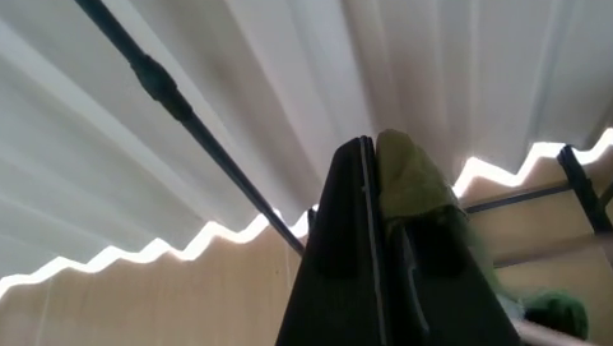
Question: I'd like the distance from the camera to point [524, 137].
Answer: about 97.1 centimetres

Question: How far away does point [282, 153] sit from the point where this was shot?
Answer: about 102.3 centimetres

Question: Please tell me the depth of point [119, 238] as seen from the camera.
Answer: about 130.8 centimetres

